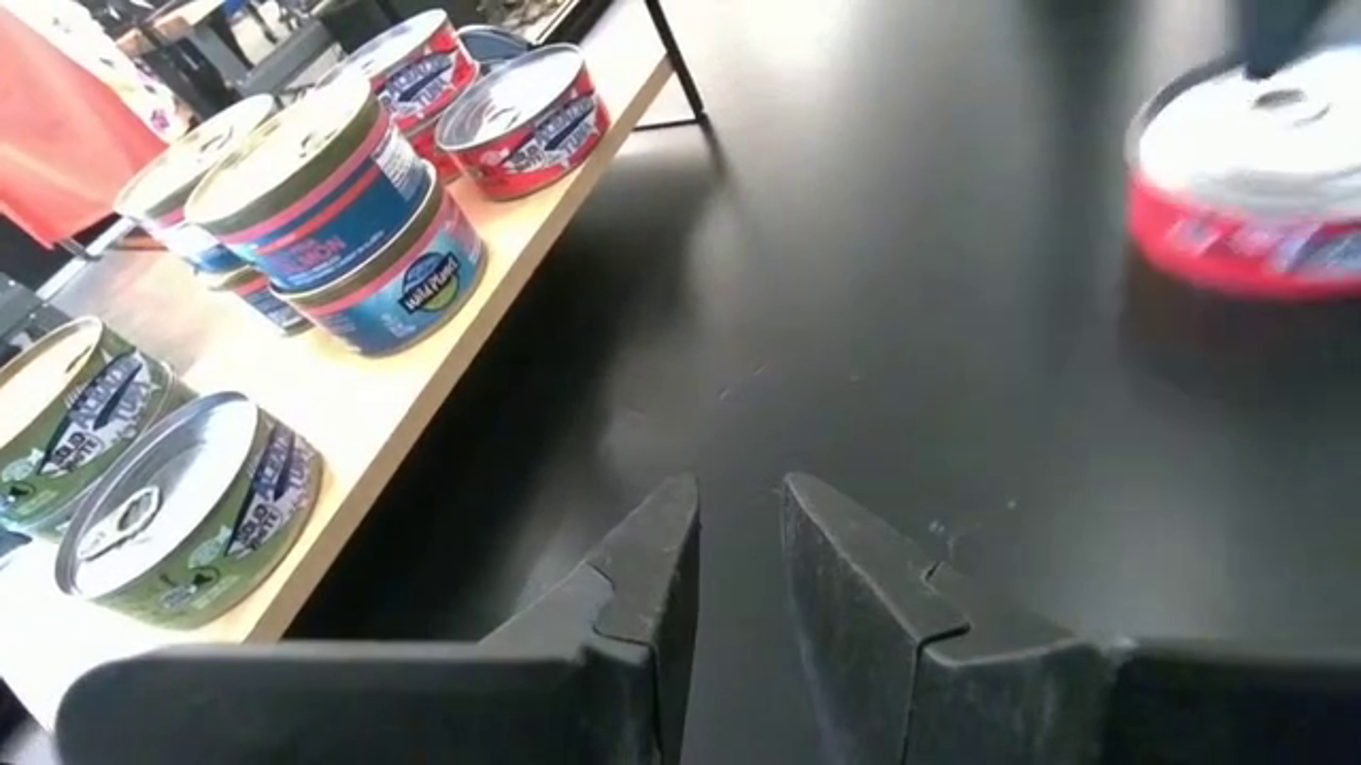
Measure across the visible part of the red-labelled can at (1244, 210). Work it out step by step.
Physical size ~ 6.5 cm
Endpoints: (1244, 73), (1244, 296)
Size in pixels = 296 - 73 = 223 px
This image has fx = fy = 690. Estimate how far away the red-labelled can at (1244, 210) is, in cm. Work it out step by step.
Distance = focal length * physical size / size in pixels = 690 * 6.5 / 223 = 20.1 cm
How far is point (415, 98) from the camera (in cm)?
36.2
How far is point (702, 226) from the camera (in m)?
0.339
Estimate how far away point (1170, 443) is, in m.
0.187
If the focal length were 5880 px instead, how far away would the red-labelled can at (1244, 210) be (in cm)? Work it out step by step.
Distance = focal length * physical size / size in pixels = 5880 * 6.5 / 223 = 171.4 cm
